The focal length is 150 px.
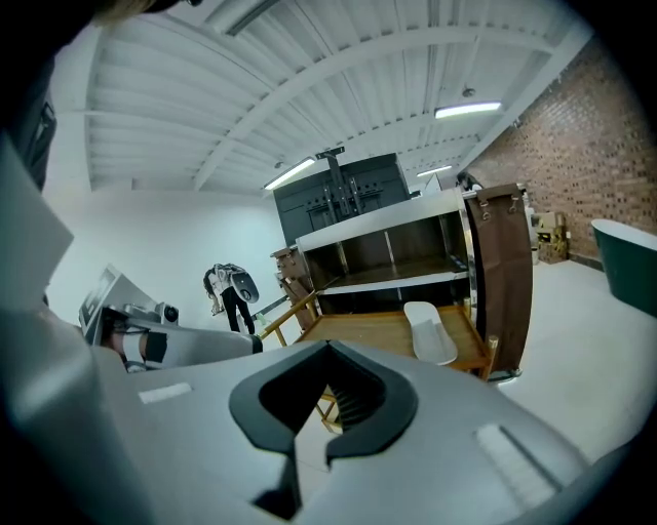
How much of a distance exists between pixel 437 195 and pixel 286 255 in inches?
30.84

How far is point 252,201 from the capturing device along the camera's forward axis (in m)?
3.35

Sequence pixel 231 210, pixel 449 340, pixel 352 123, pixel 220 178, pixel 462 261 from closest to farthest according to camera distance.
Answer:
pixel 449 340, pixel 462 261, pixel 352 123, pixel 220 178, pixel 231 210

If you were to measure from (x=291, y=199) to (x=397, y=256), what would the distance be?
41.48 inches

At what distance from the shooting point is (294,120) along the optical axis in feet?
5.77

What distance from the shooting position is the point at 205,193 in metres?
2.36

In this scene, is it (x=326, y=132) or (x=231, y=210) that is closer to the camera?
(x=326, y=132)

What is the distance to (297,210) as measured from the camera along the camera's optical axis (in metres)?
1.36

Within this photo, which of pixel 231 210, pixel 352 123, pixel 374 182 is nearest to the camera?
pixel 374 182

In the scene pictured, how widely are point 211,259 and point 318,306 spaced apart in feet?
8.25

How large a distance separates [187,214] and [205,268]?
983 mm

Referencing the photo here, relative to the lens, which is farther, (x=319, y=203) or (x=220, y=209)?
(x=220, y=209)

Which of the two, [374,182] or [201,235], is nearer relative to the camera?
[374,182]

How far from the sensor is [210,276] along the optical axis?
162.8 centimetres

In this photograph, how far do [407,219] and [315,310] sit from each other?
62.4 centimetres

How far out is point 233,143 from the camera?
152.5 cm

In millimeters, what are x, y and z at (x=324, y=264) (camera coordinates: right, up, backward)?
(-28, -9, -973)

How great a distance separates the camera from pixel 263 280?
3.25 m

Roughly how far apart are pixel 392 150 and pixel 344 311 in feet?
13.36

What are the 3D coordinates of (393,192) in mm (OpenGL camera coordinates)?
(547, 602, -1203)

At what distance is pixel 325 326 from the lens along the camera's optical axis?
26.83 inches

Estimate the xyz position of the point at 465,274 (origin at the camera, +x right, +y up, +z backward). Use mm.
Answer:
(507, -43, -470)

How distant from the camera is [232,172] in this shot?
2.40 m
